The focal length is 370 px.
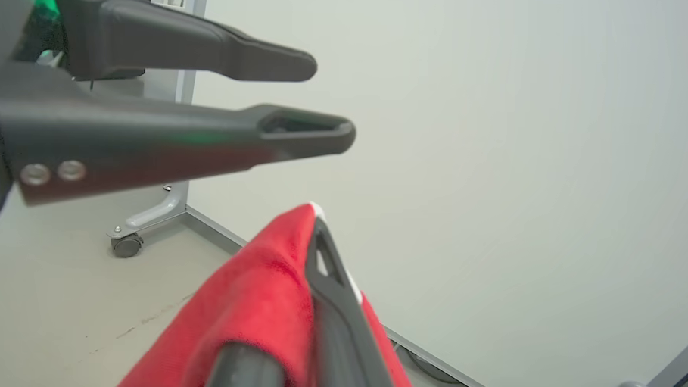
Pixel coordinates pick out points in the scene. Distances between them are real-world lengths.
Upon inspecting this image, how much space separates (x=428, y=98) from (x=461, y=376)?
51.4 centimetres

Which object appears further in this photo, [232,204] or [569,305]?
[232,204]

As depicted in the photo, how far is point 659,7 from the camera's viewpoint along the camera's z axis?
1.529 ft

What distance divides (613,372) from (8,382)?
932 millimetres

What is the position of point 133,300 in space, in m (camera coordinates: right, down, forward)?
(-0.418, 0.212, 0.682)

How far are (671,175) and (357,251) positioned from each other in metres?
0.47

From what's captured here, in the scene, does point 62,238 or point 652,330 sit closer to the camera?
point 652,330

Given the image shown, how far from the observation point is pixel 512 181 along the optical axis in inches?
22.94

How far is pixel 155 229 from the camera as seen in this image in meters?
0.89

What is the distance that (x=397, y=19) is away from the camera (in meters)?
0.59

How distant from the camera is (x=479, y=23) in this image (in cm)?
54.7

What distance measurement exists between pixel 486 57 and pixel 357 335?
57.2cm

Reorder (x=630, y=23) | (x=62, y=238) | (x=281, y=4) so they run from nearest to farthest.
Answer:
(x=630, y=23), (x=281, y=4), (x=62, y=238)

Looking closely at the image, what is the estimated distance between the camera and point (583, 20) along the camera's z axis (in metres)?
0.50

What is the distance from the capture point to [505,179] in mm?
586

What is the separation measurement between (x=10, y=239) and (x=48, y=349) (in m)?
0.33

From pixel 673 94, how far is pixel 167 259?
0.92 metres

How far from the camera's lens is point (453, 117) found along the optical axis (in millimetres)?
593

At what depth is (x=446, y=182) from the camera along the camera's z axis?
62.4 cm

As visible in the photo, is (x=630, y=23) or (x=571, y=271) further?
(x=571, y=271)

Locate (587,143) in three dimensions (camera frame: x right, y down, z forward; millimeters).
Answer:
(328, -67, 532)

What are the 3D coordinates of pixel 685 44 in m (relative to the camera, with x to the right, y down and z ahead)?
(0.403, -0.176, 0.465)

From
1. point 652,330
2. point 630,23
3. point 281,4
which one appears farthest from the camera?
point 281,4
